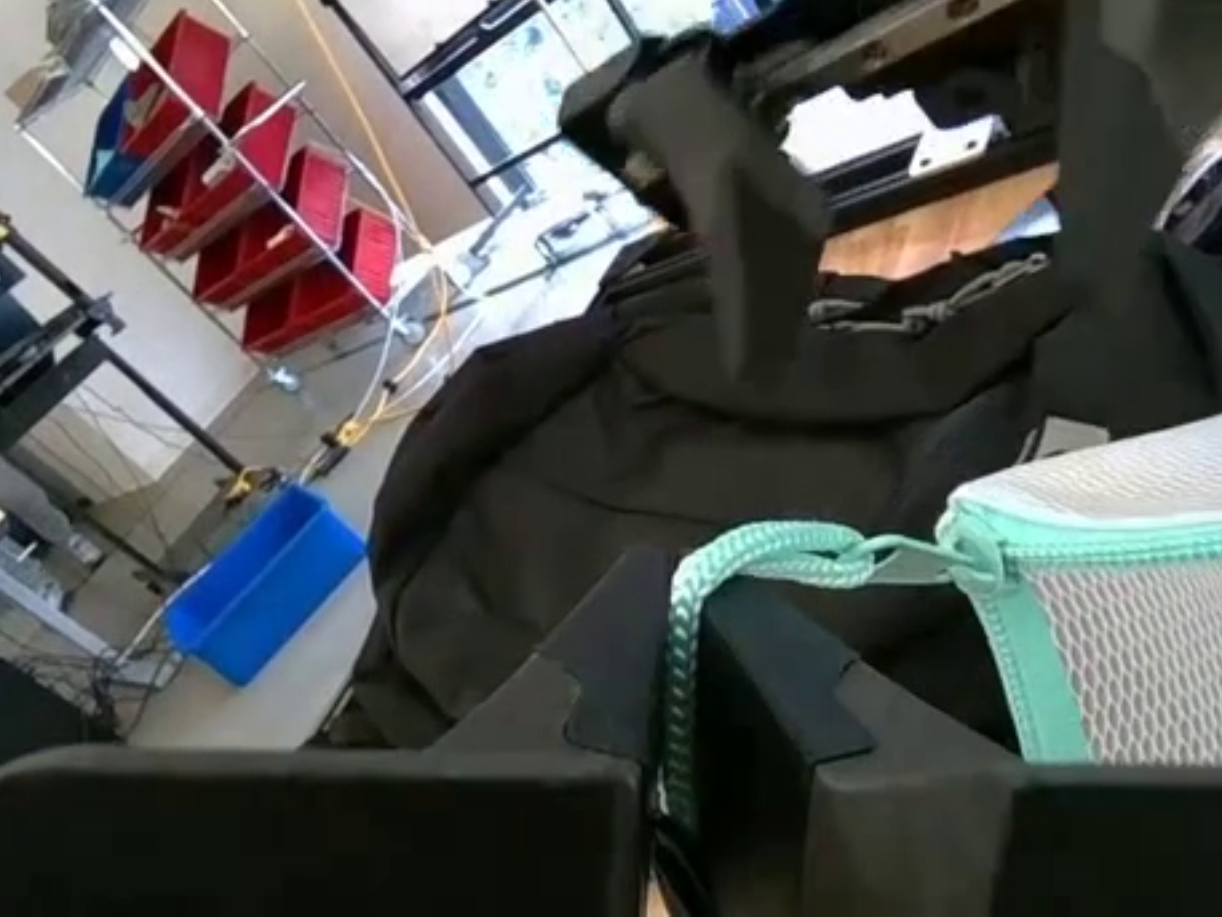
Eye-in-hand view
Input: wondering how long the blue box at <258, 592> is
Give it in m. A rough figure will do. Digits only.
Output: 0.6
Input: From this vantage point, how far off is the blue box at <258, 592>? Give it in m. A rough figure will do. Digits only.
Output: 2.5
